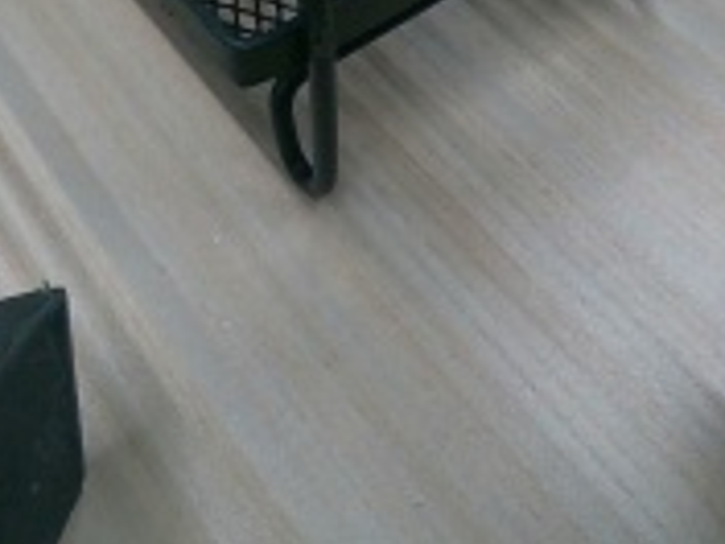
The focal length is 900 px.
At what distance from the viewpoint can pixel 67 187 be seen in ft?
0.397

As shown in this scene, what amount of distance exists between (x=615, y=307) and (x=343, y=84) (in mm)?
50

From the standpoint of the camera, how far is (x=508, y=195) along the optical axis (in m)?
0.120

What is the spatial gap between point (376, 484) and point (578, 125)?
0.058 meters

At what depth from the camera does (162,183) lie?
4.77 inches

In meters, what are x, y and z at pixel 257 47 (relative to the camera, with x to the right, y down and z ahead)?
(-0.011, -0.023, 0.091)

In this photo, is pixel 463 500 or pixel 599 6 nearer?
pixel 463 500

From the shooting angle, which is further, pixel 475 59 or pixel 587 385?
pixel 475 59

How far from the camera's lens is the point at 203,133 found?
4.93 inches

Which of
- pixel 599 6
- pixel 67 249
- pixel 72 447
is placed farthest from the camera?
pixel 599 6

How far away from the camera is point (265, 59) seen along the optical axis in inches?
3.64

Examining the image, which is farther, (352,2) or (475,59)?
(475,59)

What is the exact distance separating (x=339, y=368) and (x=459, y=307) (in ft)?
0.056

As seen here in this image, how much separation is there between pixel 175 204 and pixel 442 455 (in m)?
0.049

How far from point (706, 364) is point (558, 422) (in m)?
0.020

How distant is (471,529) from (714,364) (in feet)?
0.118

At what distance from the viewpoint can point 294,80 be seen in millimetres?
109

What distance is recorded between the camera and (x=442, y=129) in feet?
0.411

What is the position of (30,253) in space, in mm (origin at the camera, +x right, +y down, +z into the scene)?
(-43, -2, 116)

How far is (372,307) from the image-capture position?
112 millimetres

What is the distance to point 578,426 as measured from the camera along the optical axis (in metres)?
0.104

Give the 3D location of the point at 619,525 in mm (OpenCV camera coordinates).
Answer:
(28, 28, 98)

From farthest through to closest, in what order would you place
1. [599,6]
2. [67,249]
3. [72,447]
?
[599,6]
[67,249]
[72,447]
